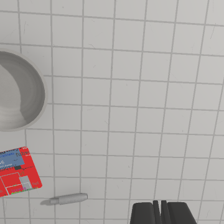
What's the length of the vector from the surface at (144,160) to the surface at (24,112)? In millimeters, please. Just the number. 139
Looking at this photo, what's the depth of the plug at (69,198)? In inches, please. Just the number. 13.8
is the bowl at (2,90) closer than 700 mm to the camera yes
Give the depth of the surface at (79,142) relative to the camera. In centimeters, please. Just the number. 33.4
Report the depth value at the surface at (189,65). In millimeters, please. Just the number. 306
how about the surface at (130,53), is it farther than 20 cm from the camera yes
